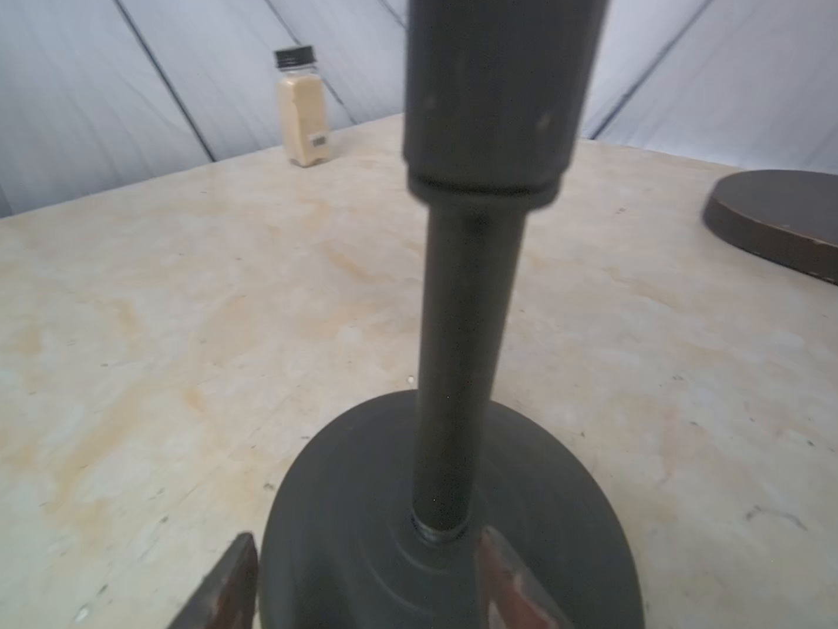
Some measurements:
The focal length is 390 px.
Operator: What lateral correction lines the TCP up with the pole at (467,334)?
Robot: 17 millimeters to the right
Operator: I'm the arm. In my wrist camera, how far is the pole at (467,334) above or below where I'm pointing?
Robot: 53 millimeters up
